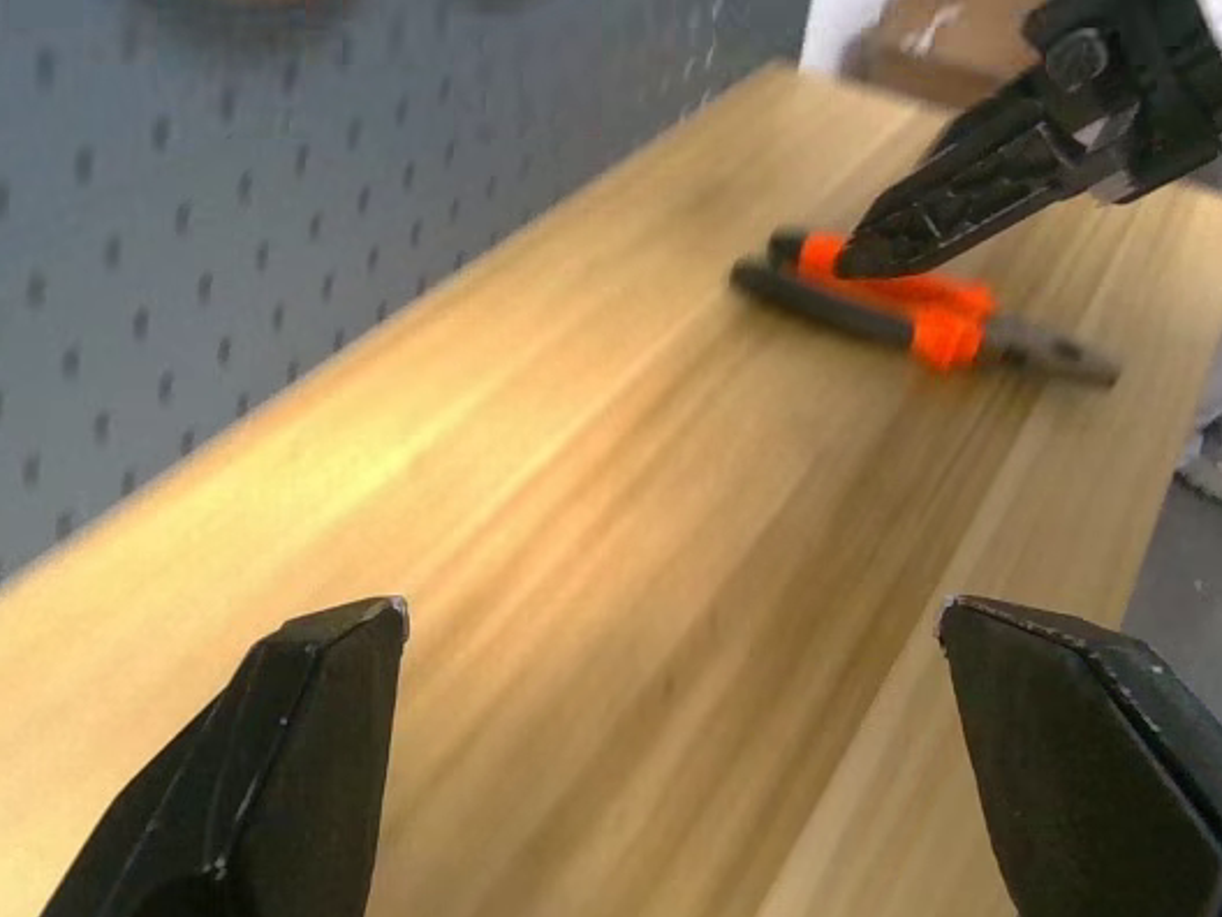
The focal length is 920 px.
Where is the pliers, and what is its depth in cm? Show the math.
Pixel: (938, 316)
Opposite edges: (758, 259), (1116, 379)
Size in the image = √((1116 − 758)² + (379 − 259)²) = 378 px
Real size ≈ 15.5 cm
Depth = focal length × real size ÷ size in the image = 920 × 15.5 ÷ 378 = 37.7 cm
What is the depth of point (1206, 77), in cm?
23.9
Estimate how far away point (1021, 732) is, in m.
0.088
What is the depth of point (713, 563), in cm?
30.5
